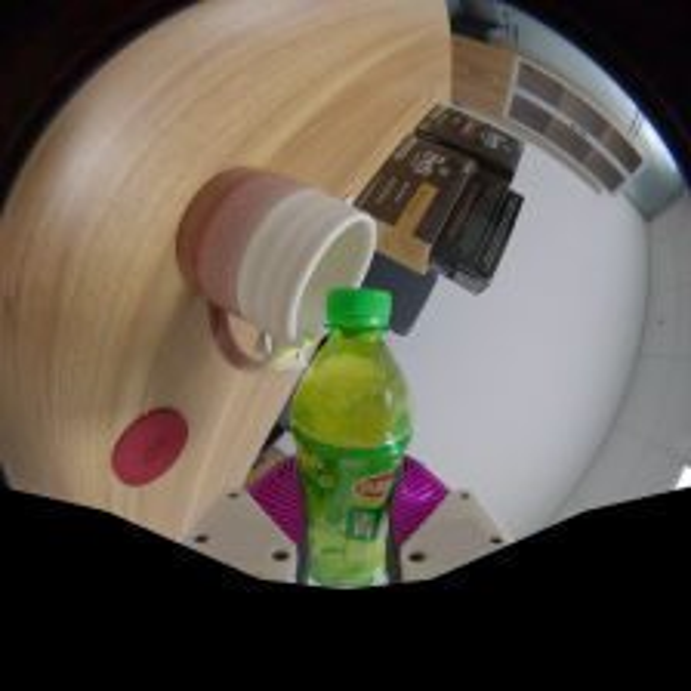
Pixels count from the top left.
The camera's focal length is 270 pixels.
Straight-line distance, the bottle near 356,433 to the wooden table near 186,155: 14.4 cm.
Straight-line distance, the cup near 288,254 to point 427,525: 11.0 cm.
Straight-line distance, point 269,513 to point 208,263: 10.7 cm.
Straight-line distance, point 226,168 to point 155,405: 16.4 cm.
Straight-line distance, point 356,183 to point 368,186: 2.5 cm.
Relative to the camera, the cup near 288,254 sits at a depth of 9.5 cm.
